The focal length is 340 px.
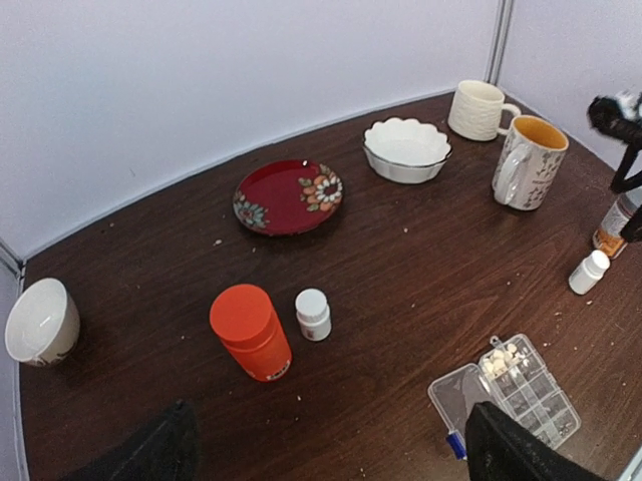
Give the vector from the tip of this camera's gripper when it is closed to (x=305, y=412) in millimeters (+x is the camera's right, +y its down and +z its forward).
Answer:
(-25, 104, 210)

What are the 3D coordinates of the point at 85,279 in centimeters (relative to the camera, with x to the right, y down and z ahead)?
(-36.6, 4.2, 41.4)

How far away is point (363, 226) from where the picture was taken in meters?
0.45

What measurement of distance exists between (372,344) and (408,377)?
0.05m

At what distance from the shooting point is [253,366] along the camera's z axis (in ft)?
0.92

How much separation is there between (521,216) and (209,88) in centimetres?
52.5

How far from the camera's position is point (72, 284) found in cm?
40.9

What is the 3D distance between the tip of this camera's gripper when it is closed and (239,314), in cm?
17.6

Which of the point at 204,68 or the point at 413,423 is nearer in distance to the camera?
the point at 413,423

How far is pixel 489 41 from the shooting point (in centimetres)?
68.6

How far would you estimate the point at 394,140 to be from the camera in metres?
0.54

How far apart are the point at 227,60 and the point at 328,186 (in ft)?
0.87

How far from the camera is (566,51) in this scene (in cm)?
54.7

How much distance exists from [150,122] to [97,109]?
93 mm

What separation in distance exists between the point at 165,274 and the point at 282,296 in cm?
16.8

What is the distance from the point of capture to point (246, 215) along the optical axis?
45.1 cm

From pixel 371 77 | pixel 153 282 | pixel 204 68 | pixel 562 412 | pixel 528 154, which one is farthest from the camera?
pixel 371 77

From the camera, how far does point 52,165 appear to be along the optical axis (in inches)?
16.10

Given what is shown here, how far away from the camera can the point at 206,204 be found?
0.49 metres

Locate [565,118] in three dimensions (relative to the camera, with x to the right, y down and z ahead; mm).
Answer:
(569, -320, 640)

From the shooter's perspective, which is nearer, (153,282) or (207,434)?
(207,434)

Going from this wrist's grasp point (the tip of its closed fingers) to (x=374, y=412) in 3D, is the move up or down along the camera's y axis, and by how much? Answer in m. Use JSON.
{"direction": "down", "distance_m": 0.103}

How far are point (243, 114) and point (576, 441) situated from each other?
0.67 metres

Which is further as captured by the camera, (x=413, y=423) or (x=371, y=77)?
(x=371, y=77)

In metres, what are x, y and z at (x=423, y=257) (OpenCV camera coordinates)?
(0.116, 0.008, 0.410)

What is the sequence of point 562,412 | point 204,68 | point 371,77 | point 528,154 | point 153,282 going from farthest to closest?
point 371,77, point 204,68, point 153,282, point 528,154, point 562,412

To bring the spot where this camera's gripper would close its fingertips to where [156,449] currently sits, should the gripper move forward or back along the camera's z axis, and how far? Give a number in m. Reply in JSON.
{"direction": "back", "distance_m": 0.029}
